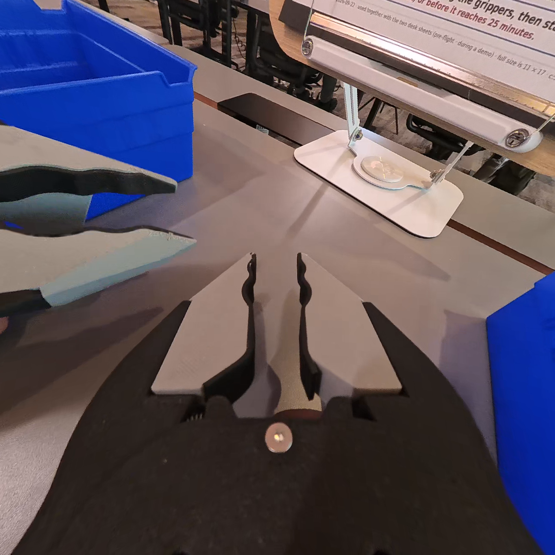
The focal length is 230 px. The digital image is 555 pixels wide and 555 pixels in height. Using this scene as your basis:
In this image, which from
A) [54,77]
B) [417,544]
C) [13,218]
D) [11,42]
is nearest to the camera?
[417,544]

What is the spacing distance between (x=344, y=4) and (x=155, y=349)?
0.301m

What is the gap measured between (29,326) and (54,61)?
31.2 centimetres

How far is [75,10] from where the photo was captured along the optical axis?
0.804 ft

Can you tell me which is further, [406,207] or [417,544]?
[406,207]

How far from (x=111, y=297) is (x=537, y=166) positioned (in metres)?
0.340

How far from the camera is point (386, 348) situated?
7.5cm

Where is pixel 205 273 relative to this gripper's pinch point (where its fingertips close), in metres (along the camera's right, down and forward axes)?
(-0.062, 0.011, 0.050)

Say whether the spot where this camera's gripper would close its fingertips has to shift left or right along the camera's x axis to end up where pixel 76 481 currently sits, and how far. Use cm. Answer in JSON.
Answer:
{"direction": "left", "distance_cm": 4.0}

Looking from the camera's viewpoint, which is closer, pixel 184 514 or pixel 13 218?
pixel 184 514

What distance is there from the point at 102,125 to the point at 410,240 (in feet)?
1.017

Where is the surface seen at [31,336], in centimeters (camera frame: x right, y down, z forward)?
(-16.2, 3.9, 15.3)

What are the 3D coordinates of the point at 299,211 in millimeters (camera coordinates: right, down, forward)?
(26, -77, 270)

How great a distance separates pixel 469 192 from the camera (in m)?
0.361

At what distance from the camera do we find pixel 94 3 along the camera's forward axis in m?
2.876

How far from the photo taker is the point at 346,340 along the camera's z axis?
77mm

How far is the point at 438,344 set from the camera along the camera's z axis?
0.199 m

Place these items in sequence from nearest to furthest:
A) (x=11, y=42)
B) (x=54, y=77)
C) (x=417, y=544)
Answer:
(x=417, y=544) → (x=11, y=42) → (x=54, y=77)

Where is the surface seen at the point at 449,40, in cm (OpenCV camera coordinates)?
(12.8, -17.6, 17.3)

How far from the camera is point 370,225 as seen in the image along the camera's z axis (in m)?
0.276

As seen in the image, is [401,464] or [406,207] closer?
[401,464]

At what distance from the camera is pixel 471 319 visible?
0.220m

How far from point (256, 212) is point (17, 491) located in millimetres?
250

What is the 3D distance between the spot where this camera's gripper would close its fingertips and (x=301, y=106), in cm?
43.9

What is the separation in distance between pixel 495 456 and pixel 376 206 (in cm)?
25.2

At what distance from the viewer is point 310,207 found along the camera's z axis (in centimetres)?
27.8

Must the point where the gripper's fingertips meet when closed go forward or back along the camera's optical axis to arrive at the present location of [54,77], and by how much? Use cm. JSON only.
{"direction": "forward", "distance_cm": 11.8}
